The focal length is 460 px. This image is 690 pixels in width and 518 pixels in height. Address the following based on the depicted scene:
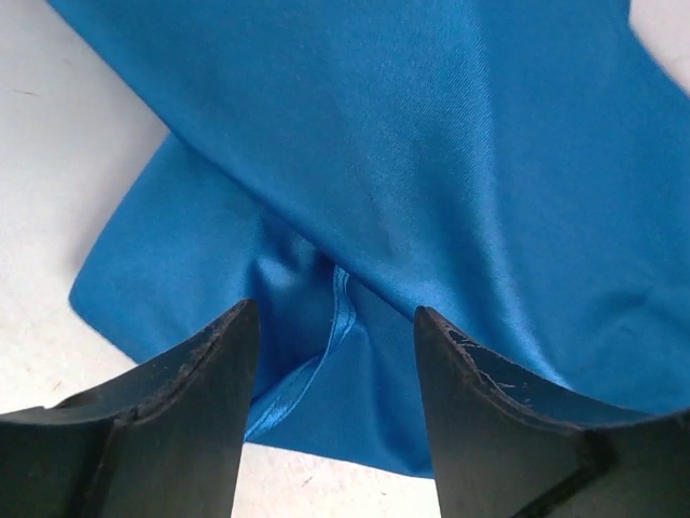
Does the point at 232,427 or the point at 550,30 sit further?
the point at 550,30

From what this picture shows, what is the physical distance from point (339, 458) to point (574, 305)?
122mm

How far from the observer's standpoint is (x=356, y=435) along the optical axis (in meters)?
0.20

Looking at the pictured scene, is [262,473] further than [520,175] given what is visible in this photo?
Yes

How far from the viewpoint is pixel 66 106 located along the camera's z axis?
170 mm

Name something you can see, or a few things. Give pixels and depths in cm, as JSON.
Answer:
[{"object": "napkin", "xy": [439, 162], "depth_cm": 17.4}]

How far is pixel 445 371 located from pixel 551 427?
5.0 cm

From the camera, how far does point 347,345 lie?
194mm

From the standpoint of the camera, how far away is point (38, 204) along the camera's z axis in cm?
17.8

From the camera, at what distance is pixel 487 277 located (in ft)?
0.61

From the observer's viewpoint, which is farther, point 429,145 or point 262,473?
point 262,473

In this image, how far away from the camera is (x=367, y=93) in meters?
0.17

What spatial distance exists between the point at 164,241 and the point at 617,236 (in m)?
0.18

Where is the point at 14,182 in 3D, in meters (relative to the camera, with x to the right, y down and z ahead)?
(-0.128, -0.029, 0.176)

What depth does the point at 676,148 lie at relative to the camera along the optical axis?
185mm

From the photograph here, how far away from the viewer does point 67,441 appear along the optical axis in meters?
0.05

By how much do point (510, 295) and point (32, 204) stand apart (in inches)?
7.58

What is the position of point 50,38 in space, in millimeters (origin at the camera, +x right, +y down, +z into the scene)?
(-106, -80, 164)
